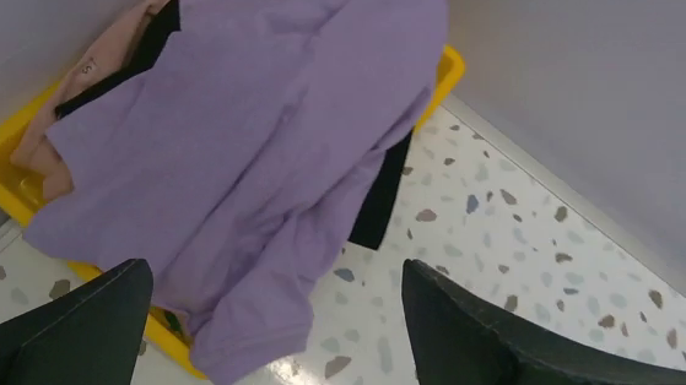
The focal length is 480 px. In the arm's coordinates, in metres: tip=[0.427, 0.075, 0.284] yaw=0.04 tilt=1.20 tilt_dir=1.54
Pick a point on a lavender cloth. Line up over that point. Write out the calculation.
Lavender cloth: at (223, 169)
Spot straight below the gripper: (236, 323)
Offset right in the picture ≈ -0.014 m
Offset up in the picture ≈ 0.096 m
Picture right, in the arm's axes = (cos(yaw), sin(yaw)) = (cos(0.04), sin(0.04)) = (0.999, 0.040)
Picture up, in the arm's axes = (-sin(yaw), cos(yaw)) = (-0.040, 0.999)
Move = offset right × picture right + offset up × picture up = -0.014 × (0.999, 0.040) + 0.096 × (-0.040, 0.999) = (-0.018, 0.095) m
New position = tip + move = (0.427, 0.075) + (-0.018, 0.095) = (0.409, 0.170) m
Length of the move = √((-0.018)² + 0.095²) = 0.097 m
Lined up before moving (within 0.02 m)? 0.097 ≥ 0.02, so no
